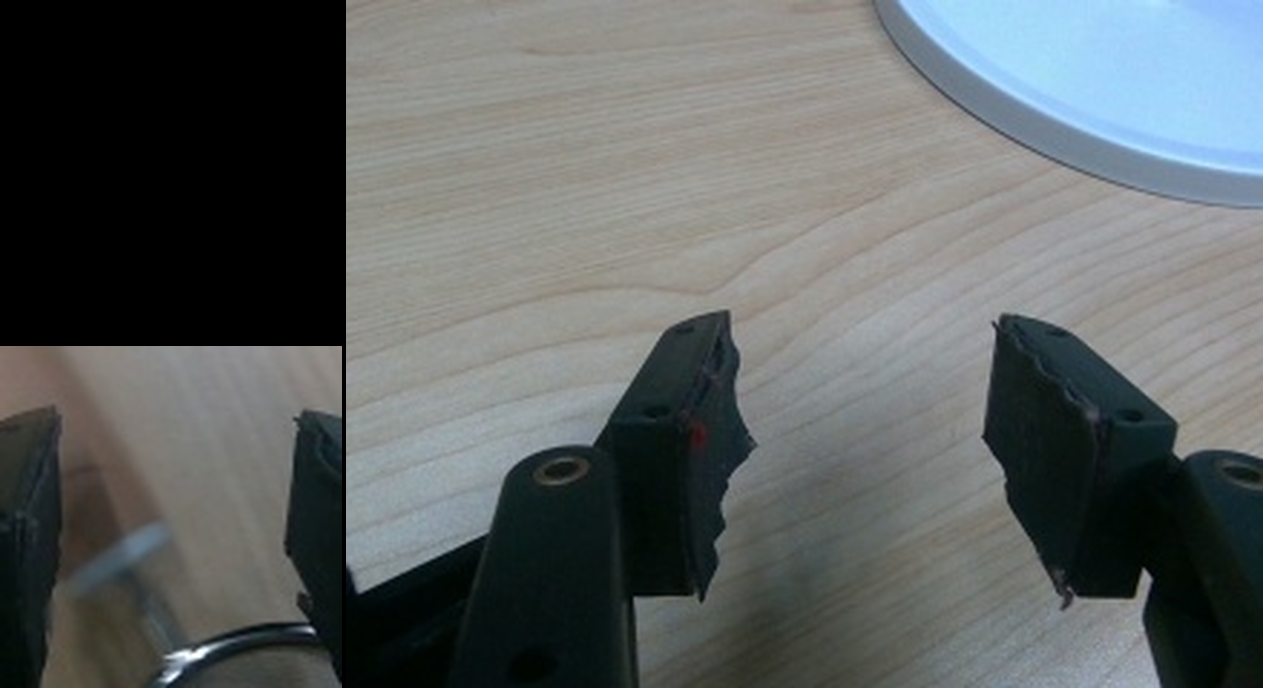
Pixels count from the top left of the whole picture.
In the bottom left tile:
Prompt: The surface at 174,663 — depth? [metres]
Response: Roughly 0.140 m.

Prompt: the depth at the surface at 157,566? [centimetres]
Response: Roughly 14.3 cm.

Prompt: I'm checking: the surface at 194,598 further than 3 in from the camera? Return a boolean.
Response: True

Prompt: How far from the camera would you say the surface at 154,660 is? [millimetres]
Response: Roughly 141 mm.

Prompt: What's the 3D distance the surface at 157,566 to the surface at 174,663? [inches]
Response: Roughly 0.7 in.

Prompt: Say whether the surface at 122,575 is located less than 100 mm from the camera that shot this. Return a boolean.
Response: False

